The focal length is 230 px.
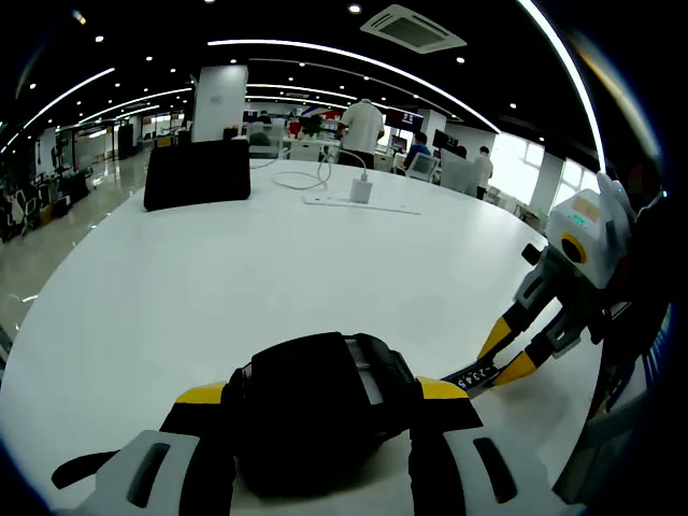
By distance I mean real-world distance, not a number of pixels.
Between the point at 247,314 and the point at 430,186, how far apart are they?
45.54 inches

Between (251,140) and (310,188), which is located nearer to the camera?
(310,188)

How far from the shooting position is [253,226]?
0.330 metres

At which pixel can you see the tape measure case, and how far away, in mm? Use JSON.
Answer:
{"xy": [323, 413], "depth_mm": 58}

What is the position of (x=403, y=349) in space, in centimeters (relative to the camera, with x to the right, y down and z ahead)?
(6.4, 6.8, 18.7)

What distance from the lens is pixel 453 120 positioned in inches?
197.93

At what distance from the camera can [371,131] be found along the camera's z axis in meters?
2.618

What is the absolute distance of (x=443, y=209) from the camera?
0.677 meters

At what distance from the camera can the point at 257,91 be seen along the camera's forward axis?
4.644 metres

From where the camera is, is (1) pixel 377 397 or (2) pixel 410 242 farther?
(2) pixel 410 242

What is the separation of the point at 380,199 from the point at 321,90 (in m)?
6.548

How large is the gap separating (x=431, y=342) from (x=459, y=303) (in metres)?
0.093

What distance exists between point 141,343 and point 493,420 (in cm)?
30.5

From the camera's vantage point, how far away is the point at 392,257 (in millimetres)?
322

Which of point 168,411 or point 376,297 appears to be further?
point 376,297

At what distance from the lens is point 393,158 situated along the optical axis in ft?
9.923

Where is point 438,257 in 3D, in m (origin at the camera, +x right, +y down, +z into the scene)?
(0.179, -0.025, 0.353)

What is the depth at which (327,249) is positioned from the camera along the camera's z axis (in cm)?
30.6
